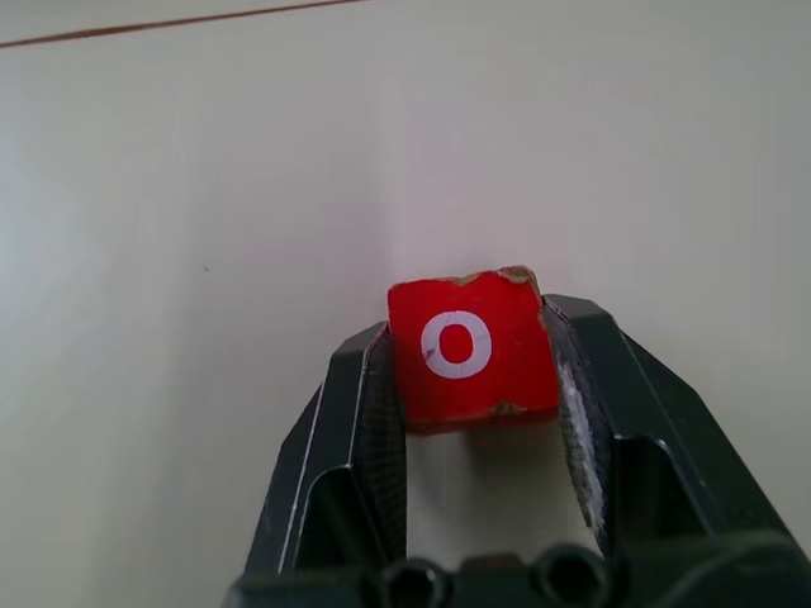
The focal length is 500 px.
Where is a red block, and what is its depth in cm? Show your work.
Location: (474, 366)
Edges: (461, 279), (482, 423)
Size in pixels = sqrt((482 - 461)^2 + (423 - 279)^2) = 146 px
Physical size ≈ 2.9 cm
Depth = focal length * physical size / size in pixels = 500 * 2.9 / 146 = 9.9 cm
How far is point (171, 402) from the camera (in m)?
0.11
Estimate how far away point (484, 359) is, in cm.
9.7
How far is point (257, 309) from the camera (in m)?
0.12
